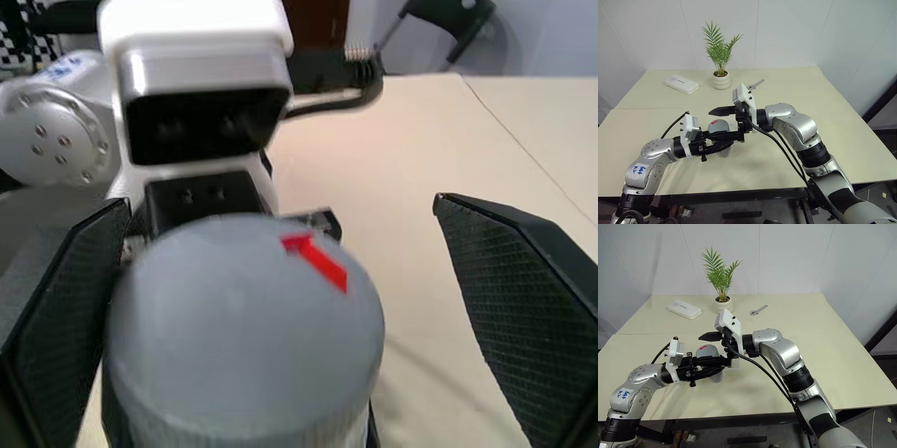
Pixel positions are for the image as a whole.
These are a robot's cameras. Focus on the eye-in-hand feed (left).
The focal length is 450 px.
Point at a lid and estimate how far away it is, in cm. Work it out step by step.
Position in the image: (245, 330)
Endpoints: (107, 331), (383, 331)
Size in the image = 383 - 107 = 276 px
True size ≈ 4.7 cm
Depth = focal length * true size / size in the image = 450 * 4.7 / 276 = 7.7 cm
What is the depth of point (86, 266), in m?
0.074
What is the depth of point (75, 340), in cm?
6.9
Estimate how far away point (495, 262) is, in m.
0.078
